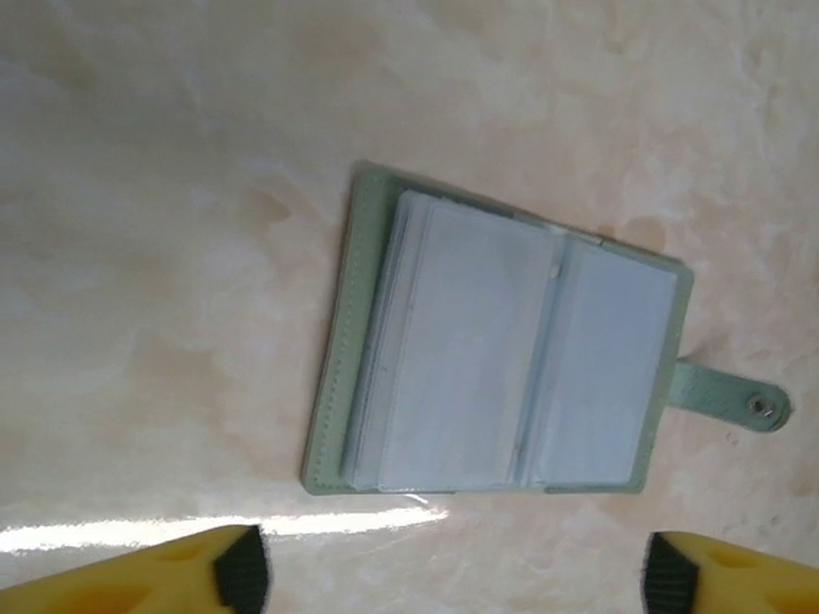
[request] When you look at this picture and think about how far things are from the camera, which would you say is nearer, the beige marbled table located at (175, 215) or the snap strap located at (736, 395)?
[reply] the beige marbled table
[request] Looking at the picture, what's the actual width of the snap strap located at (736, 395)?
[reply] around 2.0 cm
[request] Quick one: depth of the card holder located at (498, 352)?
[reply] around 20.2 cm
